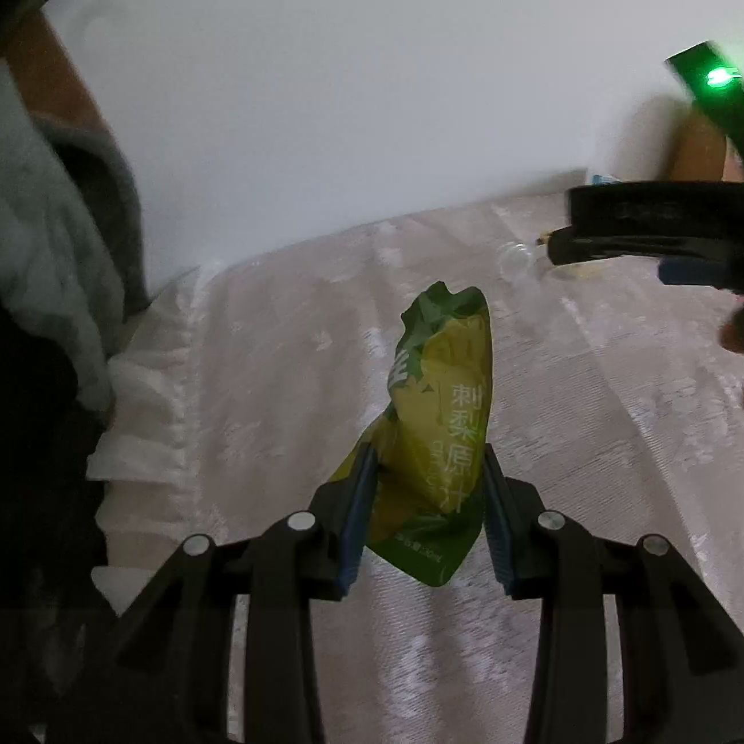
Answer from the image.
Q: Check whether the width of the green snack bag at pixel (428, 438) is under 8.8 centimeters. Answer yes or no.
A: Yes
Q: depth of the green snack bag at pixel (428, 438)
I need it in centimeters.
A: 10.5 centimeters
